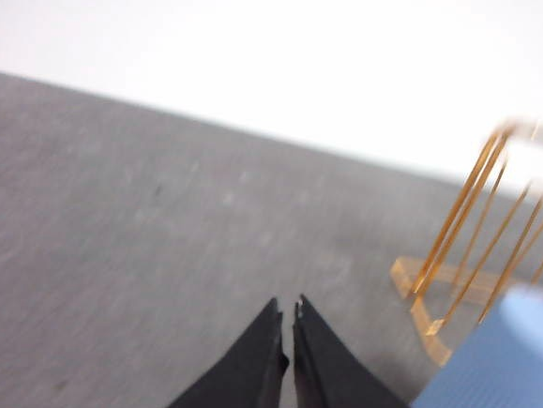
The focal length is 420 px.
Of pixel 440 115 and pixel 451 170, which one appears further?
pixel 451 170

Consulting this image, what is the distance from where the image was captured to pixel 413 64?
2.229 feet

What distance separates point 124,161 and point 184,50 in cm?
24.8

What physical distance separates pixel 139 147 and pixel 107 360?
34.5cm

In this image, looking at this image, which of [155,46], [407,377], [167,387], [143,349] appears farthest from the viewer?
[155,46]

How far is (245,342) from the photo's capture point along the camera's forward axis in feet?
0.319

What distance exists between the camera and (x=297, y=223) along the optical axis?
0.480m

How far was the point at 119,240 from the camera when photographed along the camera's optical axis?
1.223 ft

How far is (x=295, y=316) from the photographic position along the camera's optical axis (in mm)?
111

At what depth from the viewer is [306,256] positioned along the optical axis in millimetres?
422

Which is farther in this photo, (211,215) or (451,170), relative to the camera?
(451,170)

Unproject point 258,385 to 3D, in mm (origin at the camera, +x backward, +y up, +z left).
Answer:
(-80, -34, 2)

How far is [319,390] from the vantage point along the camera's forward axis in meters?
0.078

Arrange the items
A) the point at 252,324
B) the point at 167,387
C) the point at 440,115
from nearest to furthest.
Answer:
the point at 252,324 → the point at 167,387 → the point at 440,115

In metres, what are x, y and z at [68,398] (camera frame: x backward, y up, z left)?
(-0.236, -0.106, 0.110)

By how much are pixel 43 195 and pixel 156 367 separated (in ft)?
0.739

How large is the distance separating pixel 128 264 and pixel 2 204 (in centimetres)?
13.2

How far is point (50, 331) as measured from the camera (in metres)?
0.273

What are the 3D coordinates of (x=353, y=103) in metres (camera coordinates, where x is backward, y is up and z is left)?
(-0.707, 0.167, -0.136)

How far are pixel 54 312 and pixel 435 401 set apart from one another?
245mm

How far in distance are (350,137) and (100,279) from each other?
516mm

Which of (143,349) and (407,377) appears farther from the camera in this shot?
(407,377)

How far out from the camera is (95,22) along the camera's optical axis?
2.124 feet
